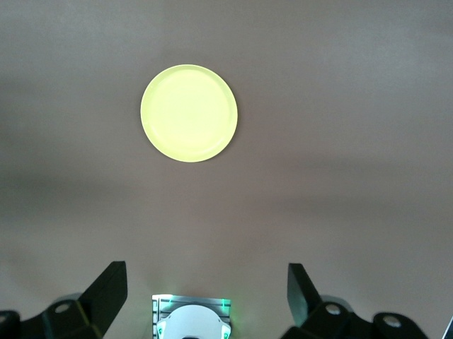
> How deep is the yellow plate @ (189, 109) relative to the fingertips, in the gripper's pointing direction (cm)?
38.7 centimetres
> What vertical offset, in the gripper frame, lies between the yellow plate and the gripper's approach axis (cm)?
13.6 centimetres up
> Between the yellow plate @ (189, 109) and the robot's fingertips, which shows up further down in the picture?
the robot's fingertips
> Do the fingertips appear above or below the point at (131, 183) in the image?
below
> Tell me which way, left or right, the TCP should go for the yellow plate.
left
